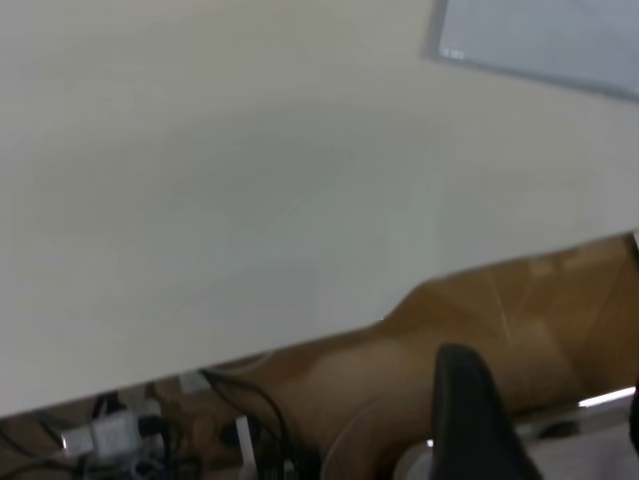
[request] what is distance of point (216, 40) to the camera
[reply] 50.8 cm
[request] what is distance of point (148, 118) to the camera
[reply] 49.1 cm
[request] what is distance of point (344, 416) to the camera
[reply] 136.5 cm
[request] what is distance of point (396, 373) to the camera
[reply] 138.2 cm
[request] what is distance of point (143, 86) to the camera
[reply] 49.7 cm
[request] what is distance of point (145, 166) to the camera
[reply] 48.3 cm
